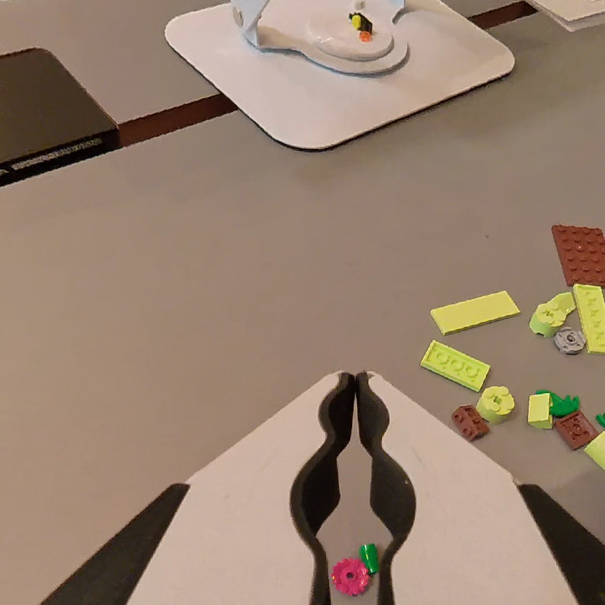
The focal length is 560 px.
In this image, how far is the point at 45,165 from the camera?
375 mm

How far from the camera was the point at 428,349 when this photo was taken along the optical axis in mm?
278

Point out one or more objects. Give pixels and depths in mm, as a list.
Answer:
- grey table (102, 350): 276 mm
- bigger lime bricks (595, 318): 301 mm
- white stand (340, 63): 440 mm

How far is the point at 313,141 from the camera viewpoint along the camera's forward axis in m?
0.388

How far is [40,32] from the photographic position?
1.482 feet

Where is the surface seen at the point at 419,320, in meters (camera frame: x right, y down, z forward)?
(0.066, 0.013, 0.298)

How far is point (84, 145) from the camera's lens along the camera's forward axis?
386 millimetres

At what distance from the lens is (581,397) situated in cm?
26.7

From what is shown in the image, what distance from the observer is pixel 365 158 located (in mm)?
388

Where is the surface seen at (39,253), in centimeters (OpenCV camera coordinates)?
(-12.9, -1.8, 31.6)

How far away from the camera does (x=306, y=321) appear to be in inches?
11.57
